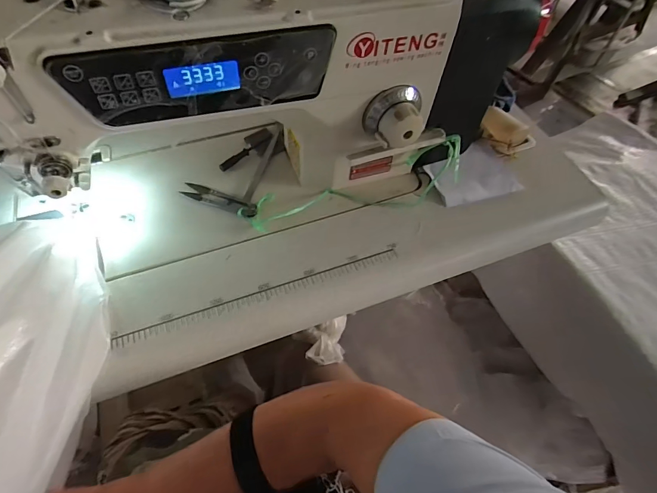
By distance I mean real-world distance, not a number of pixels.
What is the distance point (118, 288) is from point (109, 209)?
105 millimetres

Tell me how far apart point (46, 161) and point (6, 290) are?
106 millimetres

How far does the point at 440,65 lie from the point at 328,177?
16.9 cm

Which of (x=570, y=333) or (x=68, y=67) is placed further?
(x=570, y=333)

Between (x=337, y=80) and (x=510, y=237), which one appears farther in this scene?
(x=510, y=237)

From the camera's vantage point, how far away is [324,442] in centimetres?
30.5

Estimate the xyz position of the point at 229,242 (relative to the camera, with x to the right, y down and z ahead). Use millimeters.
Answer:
(-109, -4, 429)

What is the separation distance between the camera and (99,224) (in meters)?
0.433

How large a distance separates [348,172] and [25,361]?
13.74 inches

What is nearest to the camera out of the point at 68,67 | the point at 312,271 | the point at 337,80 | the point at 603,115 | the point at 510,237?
the point at 68,67

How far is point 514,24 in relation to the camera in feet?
1.241

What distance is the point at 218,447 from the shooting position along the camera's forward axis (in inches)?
12.64

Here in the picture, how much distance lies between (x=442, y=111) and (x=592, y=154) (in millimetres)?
535

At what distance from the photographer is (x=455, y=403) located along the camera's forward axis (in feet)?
2.460

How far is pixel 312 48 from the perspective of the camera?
1.045 feet

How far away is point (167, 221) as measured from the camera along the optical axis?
1.457ft

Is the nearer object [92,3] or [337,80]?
[92,3]

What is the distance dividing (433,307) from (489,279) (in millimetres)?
150

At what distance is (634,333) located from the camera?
1.766 feet

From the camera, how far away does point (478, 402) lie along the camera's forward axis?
74.5 centimetres

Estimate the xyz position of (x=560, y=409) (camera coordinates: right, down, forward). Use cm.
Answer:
(40.9, 28.6, 68.7)

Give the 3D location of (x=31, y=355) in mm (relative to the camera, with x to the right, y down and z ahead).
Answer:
(-217, 79, 284)

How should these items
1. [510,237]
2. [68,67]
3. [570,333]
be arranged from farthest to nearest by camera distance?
[570,333] > [510,237] > [68,67]
